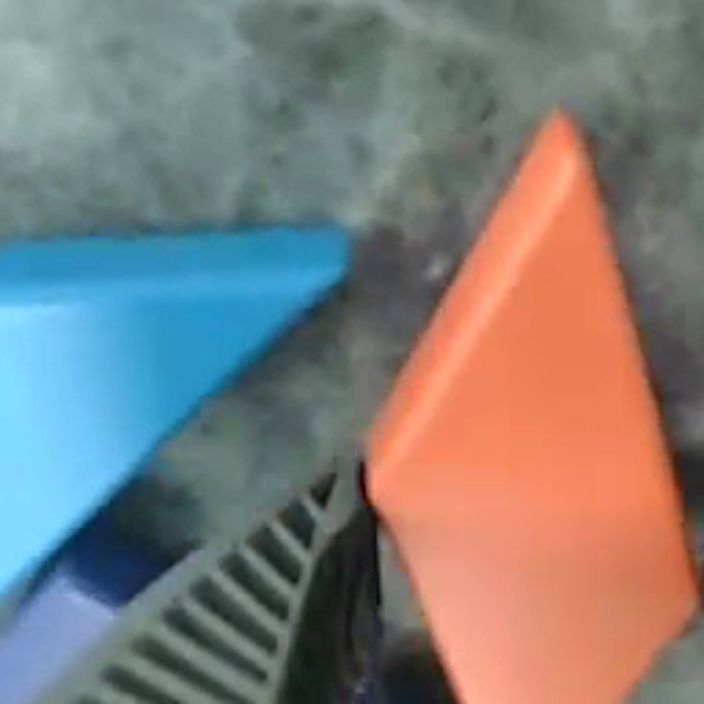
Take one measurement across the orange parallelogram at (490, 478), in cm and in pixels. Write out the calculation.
Physical size ≈ 2.5 cm
Edges: (377, 509), (662, 433)
Size in the image = √((662 − 377)² + (509 − 433)²) = 295 px
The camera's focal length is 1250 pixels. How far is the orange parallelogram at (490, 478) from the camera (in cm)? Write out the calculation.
Distance = focal length × physical size / size in the image = 1250 × 2.5 / 295 = 10.6 cm
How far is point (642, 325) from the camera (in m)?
0.110
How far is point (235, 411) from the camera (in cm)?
11.4
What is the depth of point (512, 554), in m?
0.108
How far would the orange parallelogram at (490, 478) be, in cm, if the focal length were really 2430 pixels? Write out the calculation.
Distance = focal length × physical size / size in the image = 2430 × 2.5 / 295 = 20.6 cm
